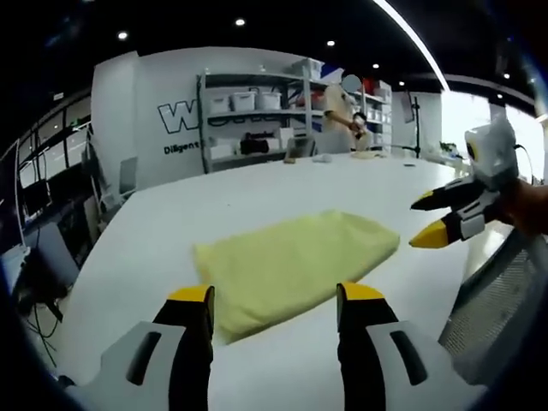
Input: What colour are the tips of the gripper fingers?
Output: The tips of the gripper fingers are yellow-orange.
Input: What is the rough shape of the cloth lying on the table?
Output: The cloth is roughly rectangular, with soft, uneven edges.
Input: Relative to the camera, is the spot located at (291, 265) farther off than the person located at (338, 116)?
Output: No
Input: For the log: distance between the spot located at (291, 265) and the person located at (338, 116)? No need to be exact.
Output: ~1601 mm
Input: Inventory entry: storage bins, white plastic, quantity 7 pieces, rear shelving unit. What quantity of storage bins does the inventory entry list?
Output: 7 pieces
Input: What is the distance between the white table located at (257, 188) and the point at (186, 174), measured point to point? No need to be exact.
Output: Close to 2169 mm.
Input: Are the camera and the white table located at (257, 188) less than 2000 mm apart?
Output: Yes
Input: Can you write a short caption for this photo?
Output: A gripper faces a piece of folded fabric on a table, with storage shelves in the background.
